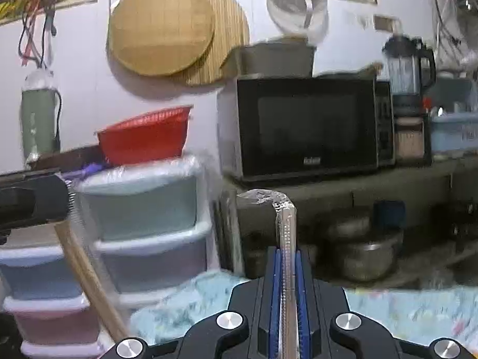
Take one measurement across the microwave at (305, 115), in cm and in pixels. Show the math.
Actual size ≈ 26.2 cm
Edge pixels: (305, 78), (305, 177)
Size in pixels = 177 - 78 = 99 px
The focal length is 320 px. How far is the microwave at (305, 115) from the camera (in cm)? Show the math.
Distance = focal length · actual size / size in pixels = 320 · 26.2 / 99 = 84.7 cm
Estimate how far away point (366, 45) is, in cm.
128.0
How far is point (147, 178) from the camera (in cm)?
70.9
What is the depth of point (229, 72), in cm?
92.2
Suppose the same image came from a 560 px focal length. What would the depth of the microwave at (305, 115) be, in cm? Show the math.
Distance = focal length · actual size / size in pixels = 560 · 26.2 / 99 = 148.2 cm
